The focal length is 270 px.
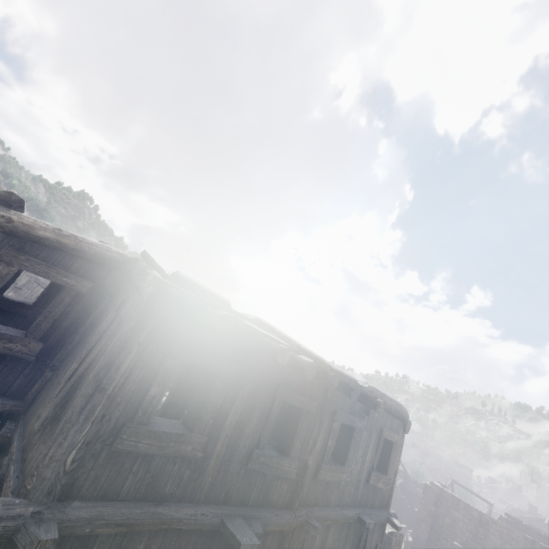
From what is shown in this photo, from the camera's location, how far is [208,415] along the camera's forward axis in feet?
14.0

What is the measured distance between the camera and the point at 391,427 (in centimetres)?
822

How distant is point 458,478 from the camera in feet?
255

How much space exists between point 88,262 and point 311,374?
179 inches

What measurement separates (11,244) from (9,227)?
0.28 meters

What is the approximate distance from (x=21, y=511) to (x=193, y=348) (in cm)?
227

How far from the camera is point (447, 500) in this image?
2562cm

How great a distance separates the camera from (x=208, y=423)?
4301 millimetres

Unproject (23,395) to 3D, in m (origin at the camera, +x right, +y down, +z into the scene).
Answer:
(-4.13, 2.00, 4.52)

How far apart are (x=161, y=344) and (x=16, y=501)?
1987 millimetres

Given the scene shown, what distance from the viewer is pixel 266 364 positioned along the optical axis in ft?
16.5

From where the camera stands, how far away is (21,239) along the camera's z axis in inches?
179

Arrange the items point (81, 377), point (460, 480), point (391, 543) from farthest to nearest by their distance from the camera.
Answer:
point (460, 480)
point (391, 543)
point (81, 377)

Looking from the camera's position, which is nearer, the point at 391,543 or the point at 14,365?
the point at 14,365

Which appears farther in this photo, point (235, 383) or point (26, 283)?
point (26, 283)

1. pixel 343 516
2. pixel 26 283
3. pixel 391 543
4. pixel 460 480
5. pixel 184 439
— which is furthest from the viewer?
pixel 460 480

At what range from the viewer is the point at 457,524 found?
80.2 ft

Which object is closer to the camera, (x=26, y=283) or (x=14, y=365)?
(x=14, y=365)

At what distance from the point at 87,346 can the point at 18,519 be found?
206 cm

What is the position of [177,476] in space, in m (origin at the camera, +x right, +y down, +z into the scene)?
(-1.39, 2.92, 3.96)

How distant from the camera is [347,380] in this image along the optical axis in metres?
4.60

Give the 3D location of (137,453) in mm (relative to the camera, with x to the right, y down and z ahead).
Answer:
(-1760, 2301, 3531)

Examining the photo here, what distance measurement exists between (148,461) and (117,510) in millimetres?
543
